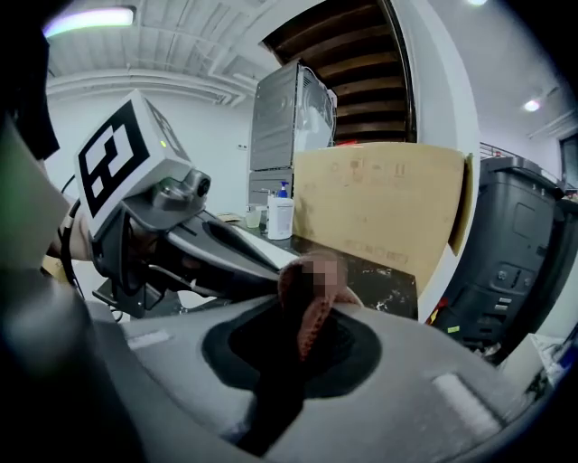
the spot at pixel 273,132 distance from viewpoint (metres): 0.848
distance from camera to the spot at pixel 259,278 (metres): 0.095
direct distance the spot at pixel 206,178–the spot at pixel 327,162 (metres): 0.384
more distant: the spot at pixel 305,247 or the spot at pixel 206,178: spot at pixel 305,247
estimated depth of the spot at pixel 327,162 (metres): 0.400
